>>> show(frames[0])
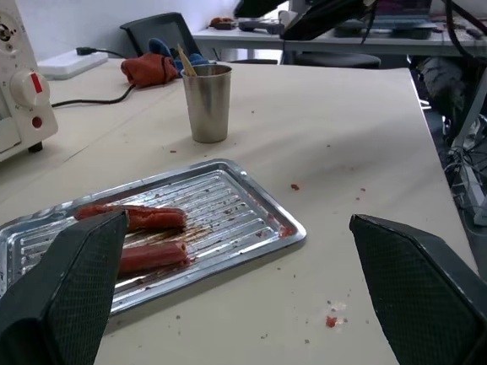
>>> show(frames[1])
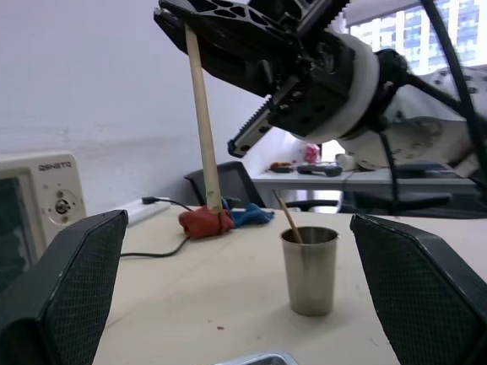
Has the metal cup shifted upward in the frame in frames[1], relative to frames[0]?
No
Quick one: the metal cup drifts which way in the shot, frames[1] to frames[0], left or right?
Left
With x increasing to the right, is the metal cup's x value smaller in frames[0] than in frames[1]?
Yes
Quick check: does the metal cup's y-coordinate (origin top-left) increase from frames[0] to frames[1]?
Yes
